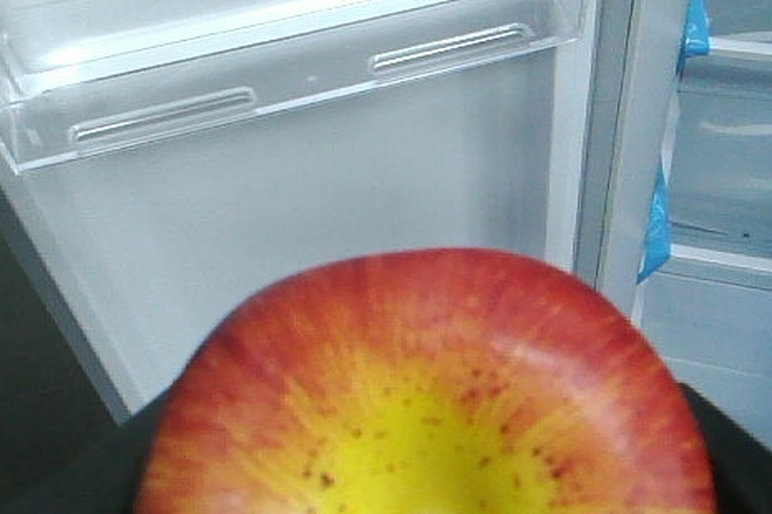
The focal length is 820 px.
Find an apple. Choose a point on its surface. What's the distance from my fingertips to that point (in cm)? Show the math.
Where the fingertips would meet: at (436, 436), depth ≈ 12.0 cm
Apple: at (424, 428), depth ≈ 9.0 cm
Ahead = object depth - fingertip depth = 9.0 - 12.0 = -3.0 cm
Right of the fingertips ≈ -0.1 cm
Down from the fingertips ≈ -0.8 cm
Straight-line distance = sqrt(ahead^2 + right^2 + down^2) = sqrt((-3.0)^2 + (-0.1)^2 + (-0.8)^2) = 3.1 cm
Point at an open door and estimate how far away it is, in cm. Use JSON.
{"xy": [324, 211], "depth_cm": 49.9}
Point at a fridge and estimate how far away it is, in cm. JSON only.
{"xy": [771, 344], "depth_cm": 120.6}
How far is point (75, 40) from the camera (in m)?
0.369
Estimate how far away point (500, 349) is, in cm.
9.2
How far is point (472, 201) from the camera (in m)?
0.536
